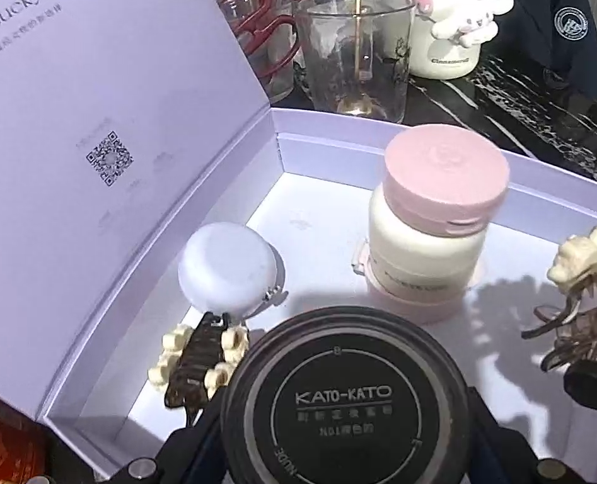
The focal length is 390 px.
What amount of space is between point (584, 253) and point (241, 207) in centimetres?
19.5

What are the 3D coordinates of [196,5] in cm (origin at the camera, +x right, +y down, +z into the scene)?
(-6.2, -13.6, 18.7)

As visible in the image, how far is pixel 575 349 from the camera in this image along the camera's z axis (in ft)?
0.29

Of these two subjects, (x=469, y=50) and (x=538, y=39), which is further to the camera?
(x=538, y=39)

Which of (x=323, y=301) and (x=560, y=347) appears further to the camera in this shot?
(x=323, y=301)

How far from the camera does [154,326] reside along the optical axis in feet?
0.63

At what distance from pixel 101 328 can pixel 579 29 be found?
2.066 feet

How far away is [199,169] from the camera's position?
204mm

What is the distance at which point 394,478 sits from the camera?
0.08 meters

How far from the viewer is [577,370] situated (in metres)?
0.08

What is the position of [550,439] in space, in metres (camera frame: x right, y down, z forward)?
(0.120, 0.093, 0.139)

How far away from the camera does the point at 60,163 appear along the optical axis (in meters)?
0.14

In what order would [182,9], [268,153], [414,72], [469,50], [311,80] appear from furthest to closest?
[414,72] > [469,50] > [311,80] > [268,153] > [182,9]

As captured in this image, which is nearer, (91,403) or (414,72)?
(91,403)

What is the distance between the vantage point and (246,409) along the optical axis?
9.0 centimetres

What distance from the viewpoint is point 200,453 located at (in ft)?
0.26

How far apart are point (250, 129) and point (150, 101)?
0.07m

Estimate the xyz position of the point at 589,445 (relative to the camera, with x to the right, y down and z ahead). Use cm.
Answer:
(11.9, 8.2, 11.0)

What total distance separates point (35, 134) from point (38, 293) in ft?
0.21

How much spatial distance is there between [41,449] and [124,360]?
91 mm

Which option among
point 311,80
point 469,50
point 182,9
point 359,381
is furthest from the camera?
point 469,50

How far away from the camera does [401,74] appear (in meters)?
0.26
